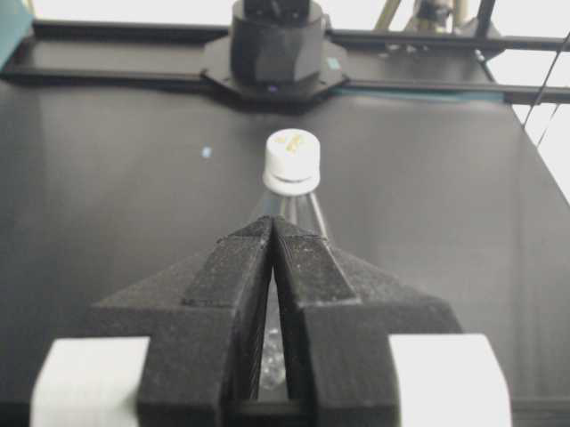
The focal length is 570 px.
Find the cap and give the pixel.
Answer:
(292,161)

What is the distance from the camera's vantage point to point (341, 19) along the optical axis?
924mm

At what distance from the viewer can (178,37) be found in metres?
0.879

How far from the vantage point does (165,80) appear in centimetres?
76.9

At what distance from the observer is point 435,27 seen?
0.920 m

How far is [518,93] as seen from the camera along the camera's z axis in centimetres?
74.6

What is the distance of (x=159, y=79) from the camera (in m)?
0.769
